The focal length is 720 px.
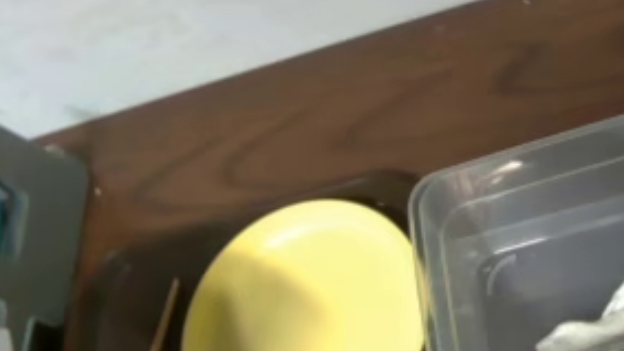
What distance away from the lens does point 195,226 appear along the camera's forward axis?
0.599 metres

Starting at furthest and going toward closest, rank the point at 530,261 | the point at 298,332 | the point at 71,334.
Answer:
the point at 71,334
the point at 298,332
the point at 530,261

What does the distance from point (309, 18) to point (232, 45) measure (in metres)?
0.074

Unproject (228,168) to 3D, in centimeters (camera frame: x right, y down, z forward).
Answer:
(-6.8, -0.4, 62.1)

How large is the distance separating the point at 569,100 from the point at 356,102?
6.86 inches

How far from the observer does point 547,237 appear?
0.450 m

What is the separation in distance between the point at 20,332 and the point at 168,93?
0.821ft

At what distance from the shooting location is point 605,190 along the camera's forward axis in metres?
0.420

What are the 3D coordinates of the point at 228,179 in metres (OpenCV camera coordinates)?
(-0.067, 0.005, 0.613)

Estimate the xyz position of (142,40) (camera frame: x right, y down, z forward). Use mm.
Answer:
(-140, -112, 645)

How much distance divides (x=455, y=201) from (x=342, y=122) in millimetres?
195

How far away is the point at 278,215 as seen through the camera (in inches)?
21.43

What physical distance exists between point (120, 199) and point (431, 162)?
28.9 centimetres

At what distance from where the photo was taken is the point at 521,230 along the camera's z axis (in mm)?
449

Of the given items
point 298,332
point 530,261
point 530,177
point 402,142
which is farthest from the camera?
point 402,142

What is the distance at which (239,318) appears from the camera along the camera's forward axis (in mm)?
532

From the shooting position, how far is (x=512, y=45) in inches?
21.73

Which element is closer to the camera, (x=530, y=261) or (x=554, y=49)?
(x=530, y=261)

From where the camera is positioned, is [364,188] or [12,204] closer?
[364,188]

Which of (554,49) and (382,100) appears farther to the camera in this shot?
(382,100)

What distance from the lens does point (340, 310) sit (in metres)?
0.498

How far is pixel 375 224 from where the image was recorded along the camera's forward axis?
0.506 metres

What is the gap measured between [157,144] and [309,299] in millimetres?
239
